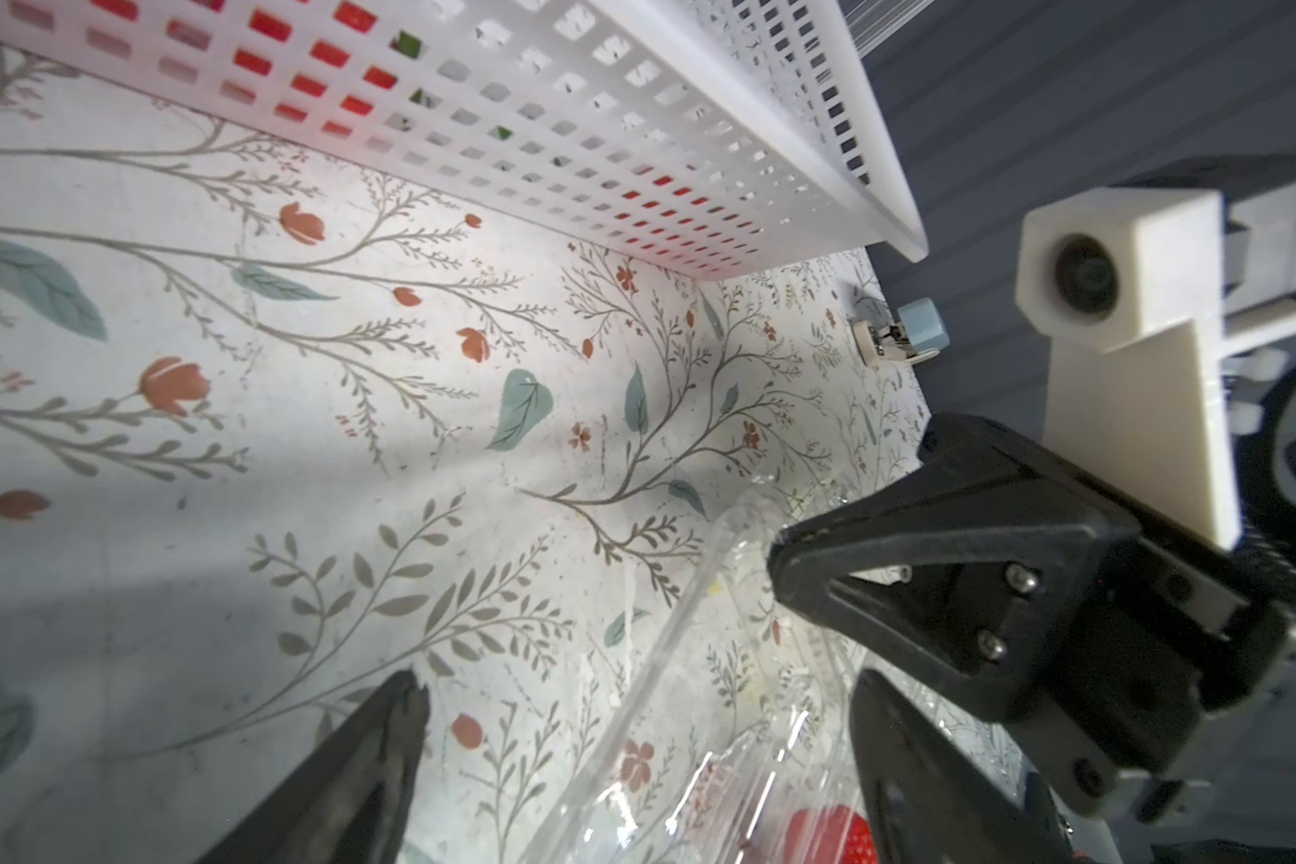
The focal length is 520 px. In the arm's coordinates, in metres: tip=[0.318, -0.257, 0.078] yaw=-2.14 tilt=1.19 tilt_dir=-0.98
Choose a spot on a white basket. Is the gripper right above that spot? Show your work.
White basket: pixel (518, 73)
Spot straight below the gripper: (461, 709)
Offset right in the picture ~ -0.048 m (as if seen from straight overhead; perspective puts the point's pixel right of the landing spot)
Offset up in the picture ~ 0.114 m
Picture right, in the arm's axes = (cos(yaw), sin(yaw)) = (cos(-2.14), sin(-2.14)) = (-0.539, -0.842)
Picture up, in the arm's axes = (-sin(yaw), cos(yaw)) = (0.842, -0.539)
Move = offset right * picture right + offset up * picture up = -0.048 * (-0.539, -0.842) + 0.114 * (0.842, -0.539) = (0.122, -0.021) m
Target = tip + move = (0.318, -0.257) + (0.122, -0.021) = (0.440, -0.278) m
Length of the move = sqrt(0.122**2 + (-0.021)**2) = 0.124 m
Lined up (within 0.02 m)? 0.124 >= 0.02, so no
